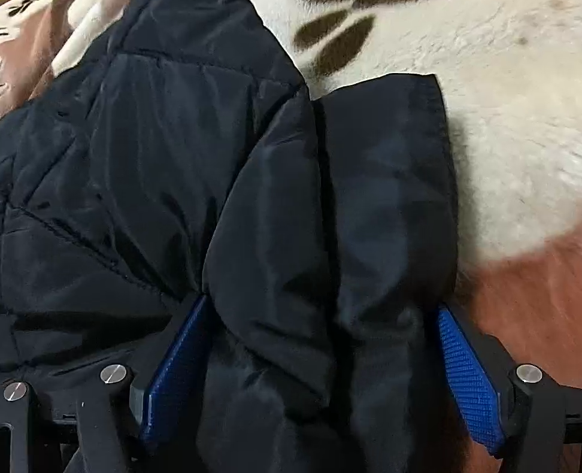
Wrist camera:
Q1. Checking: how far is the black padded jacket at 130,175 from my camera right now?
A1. Close to 146 mm.

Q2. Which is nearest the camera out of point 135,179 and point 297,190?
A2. Point 297,190, it seems.

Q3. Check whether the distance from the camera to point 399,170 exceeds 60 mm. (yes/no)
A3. Yes

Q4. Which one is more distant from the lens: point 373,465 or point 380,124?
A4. Point 380,124 is more distant.

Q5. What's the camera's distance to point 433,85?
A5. It's 115 mm away.

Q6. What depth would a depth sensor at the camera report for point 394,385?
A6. Roughly 93 mm.

